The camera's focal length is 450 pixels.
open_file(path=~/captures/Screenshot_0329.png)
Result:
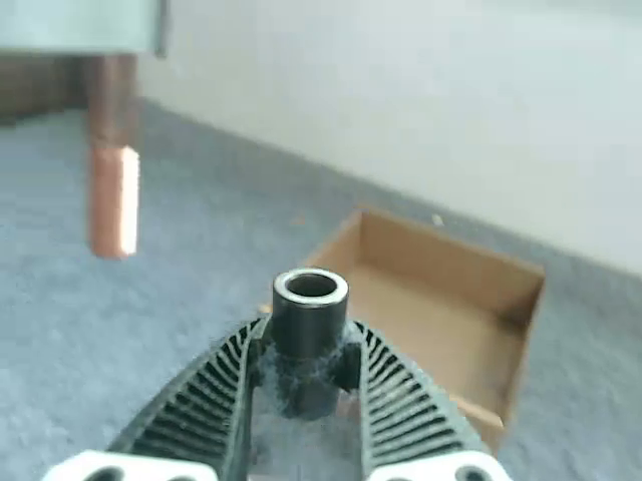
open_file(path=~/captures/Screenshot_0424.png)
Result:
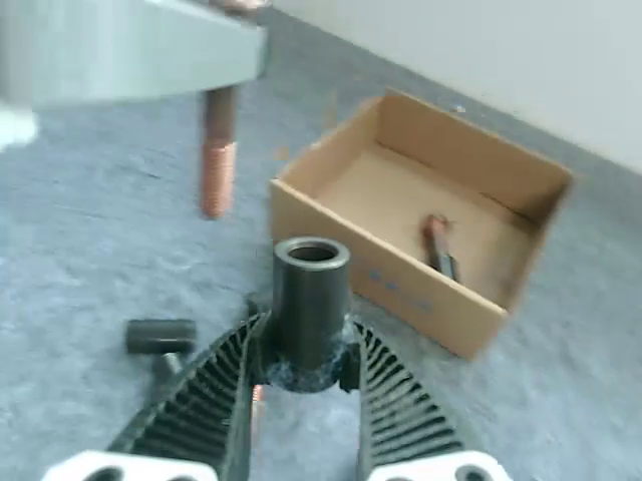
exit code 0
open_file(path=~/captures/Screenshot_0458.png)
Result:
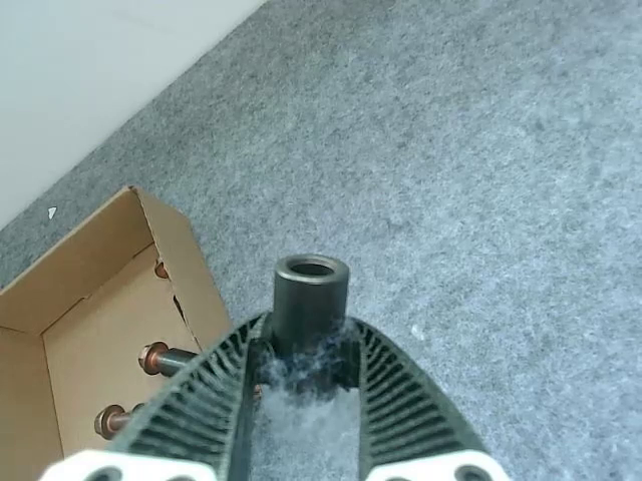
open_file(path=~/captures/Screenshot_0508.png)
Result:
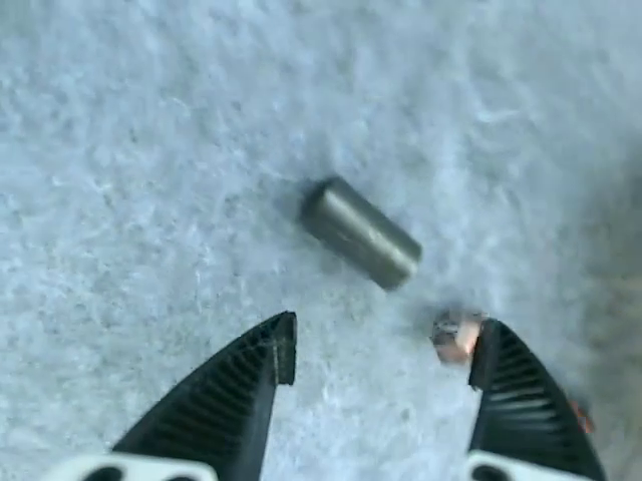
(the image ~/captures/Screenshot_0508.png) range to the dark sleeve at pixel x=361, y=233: 12.7cm
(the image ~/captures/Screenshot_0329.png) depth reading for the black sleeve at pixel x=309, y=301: 10.2cm
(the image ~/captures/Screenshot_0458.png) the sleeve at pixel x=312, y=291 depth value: 10.7cm
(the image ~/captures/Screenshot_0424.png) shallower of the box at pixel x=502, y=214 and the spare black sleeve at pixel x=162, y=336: the spare black sleeve
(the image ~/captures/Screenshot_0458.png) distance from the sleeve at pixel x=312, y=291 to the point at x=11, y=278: 40.7cm
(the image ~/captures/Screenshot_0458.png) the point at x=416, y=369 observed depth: 10.2cm
